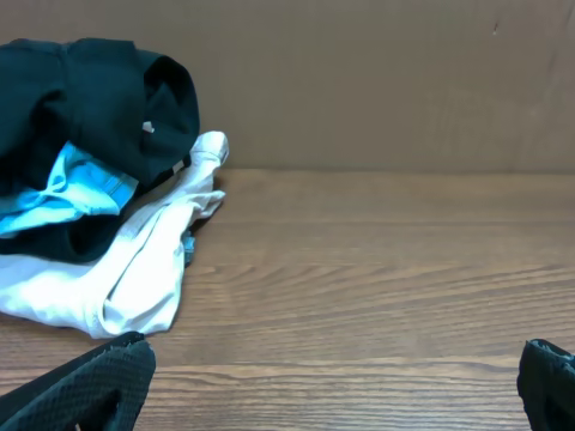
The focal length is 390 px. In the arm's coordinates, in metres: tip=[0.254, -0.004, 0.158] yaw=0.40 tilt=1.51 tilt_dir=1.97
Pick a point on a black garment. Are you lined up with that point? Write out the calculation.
Black garment: at (46, 93)
Spot straight below the gripper: below the picture
Gap right in the picture ≈ -0.215 m
Gap up in the picture ≈ 0.222 m
Picture right, in the arm's axes = (cos(yaw), sin(yaw)) = (cos(0.40), sin(0.40)) = (0.921, 0.389)
Picture up, in the arm's axes = (-sin(yaw), cos(yaw)) = (-0.389, 0.921)
Move = gap right * picture right + gap up * picture up = -0.215 * (0.921, 0.389) + 0.222 * (-0.389, 0.921) = (-0.284, 0.121) m
Target = tip + move = (0.254, -0.004) + (-0.284, 0.121) = (-0.030, 0.117) m
Distance to move = sqrt((-0.284)^2 + 0.121^2) = 0.309 m
Lined up (within 0.02 m)? 0.309 >= 0.02, so no
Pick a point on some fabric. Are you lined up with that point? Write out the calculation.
Fabric: at (110, 297)
Spot straight below the gripper: below the picture
Gap right in the picture ≈ -0.173 m
Gap up in the picture ≈ 0.169 m
Picture right, in the arm's axes = (cos(yaw), sin(yaw)) = (cos(0.40), sin(0.40)) = (0.921, 0.389)
Picture up, in the arm's axes = (-sin(yaw), cos(yaw)) = (-0.389, 0.921)
Move = gap right * picture right + gap up * picture up = -0.173 * (0.921, 0.389) + 0.169 * (-0.389, 0.921) = (-0.225, 0.088) m
Target = tip + move = (0.254, -0.004) + (-0.225, 0.088) = (0.029, 0.084) m
Distance to move = sqrt((-0.225)^2 + 0.088^2) = 0.242 m
Lined up (within 0.02 m)? 0.242 >= 0.02, so no
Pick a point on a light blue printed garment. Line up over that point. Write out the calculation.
Light blue printed garment: at (89, 189)
Spot straight below the gripper: below the picture
Gap right in the picture ≈ -0.197 m
Gap up in the picture ≈ 0.216 m
Picture right, in the arm's axes = (cos(yaw), sin(yaw)) = (cos(0.40), sin(0.40)) = (0.921, 0.389)
Picture up, in the arm's axes = (-sin(yaw), cos(yaw)) = (-0.389, 0.921)
Move = gap right * picture right + gap up * picture up = -0.197 * (0.921, 0.389) + 0.216 * (-0.389, 0.921) = (-0.265, 0.122) m
Target = tip + move = (0.254, -0.004) + (-0.265, 0.122) = (-0.011, 0.118) m
Distance to move = sqrt((-0.265)^2 + 0.122^2) = 0.292 m
Already lined up (within 0.02 m)? 0.292 >= 0.02, so no
